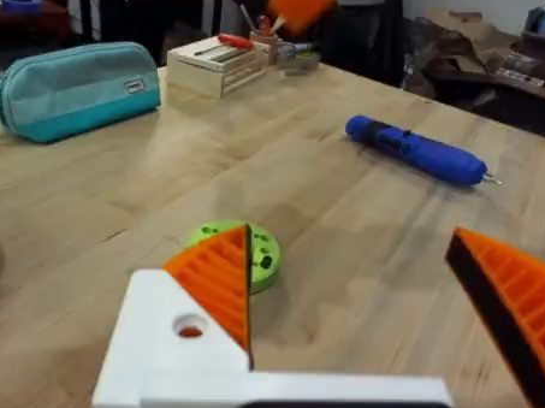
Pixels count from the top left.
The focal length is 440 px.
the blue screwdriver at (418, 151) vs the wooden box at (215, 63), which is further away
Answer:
The wooden box is farther.
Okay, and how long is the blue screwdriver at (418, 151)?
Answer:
Around 20.9 cm, longest side.
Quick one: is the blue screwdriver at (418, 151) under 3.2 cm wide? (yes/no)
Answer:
No.
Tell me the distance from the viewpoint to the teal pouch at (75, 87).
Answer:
About 55.2 cm.
